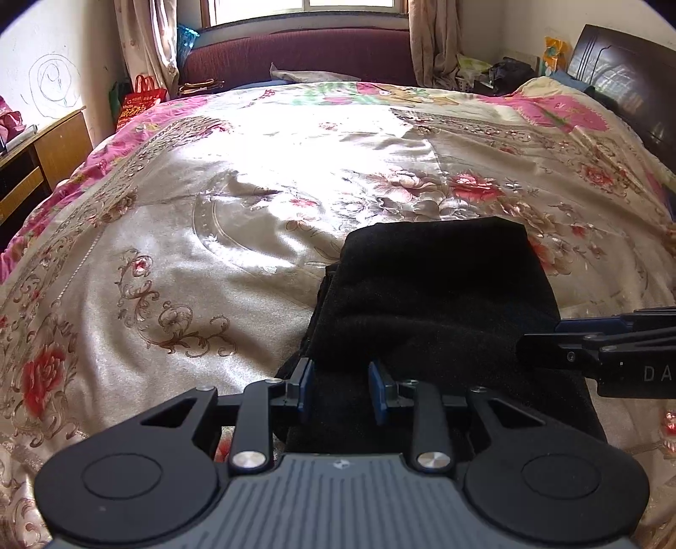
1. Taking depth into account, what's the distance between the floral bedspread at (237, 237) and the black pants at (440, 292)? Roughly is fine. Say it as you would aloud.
Two hundred thirty-nine millimetres
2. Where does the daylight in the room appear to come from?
The window at the back
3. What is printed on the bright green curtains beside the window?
The curtains are beige, not green
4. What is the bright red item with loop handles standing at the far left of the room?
A bag
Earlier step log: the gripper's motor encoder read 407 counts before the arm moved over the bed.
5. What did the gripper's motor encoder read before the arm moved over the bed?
The motor encoder read 407 counts.
